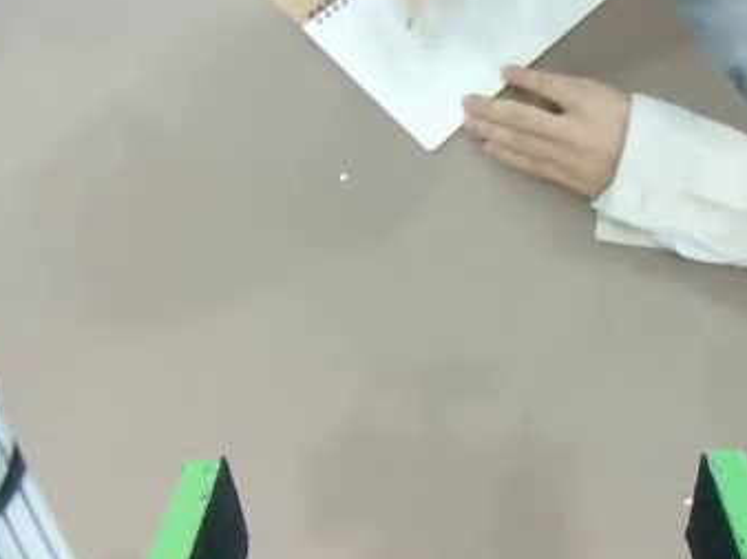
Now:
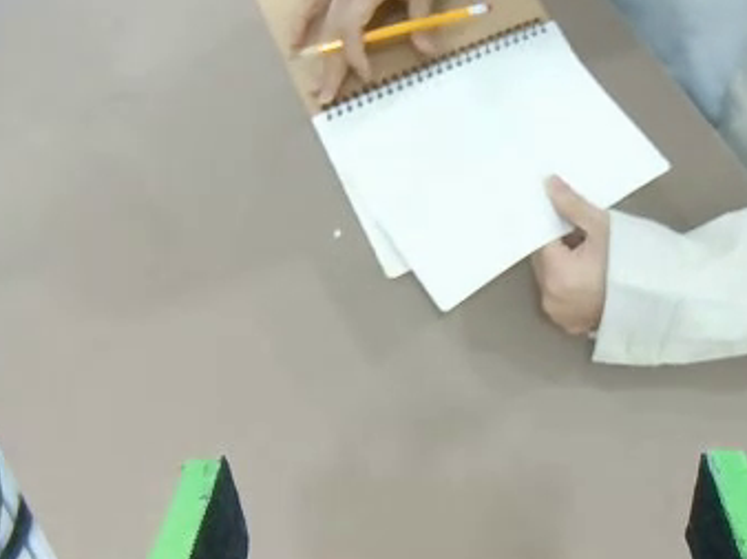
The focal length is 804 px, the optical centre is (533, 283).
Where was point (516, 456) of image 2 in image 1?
[517, 411]
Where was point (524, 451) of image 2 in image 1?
[526, 407]
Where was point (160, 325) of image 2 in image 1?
[160, 267]
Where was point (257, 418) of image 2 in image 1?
[255, 364]
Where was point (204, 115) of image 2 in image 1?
[212, 56]
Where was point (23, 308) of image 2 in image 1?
[22, 247]
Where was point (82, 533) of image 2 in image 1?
[74, 477]
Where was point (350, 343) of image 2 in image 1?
[352, 290]
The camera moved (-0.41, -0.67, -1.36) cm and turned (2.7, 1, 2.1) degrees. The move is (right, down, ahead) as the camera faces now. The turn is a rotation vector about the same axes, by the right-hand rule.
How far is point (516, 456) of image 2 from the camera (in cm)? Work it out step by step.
Match in image 1: (517, 411)
Lens distortion: small
With the camera's turn undone = (517, 411) rotated by (-2.7, -1, -2.1) degrees = (508, 451)
Disparity in x = 508 − 516 = -8 px, too small to triangulate
Depth by eye ≈ 53.3 cm
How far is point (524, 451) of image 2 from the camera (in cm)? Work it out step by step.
Match in image 1: (526, 407)
Lens distortion: small
With the camera's turn undone = (526, 407) rotated by (-2.7, -1, -2.1) degrees = (517, 447)
Disparity in x = 517 − 524 = -7 px, too small to triangulate
Depth by eye ≈ 53.5 cm
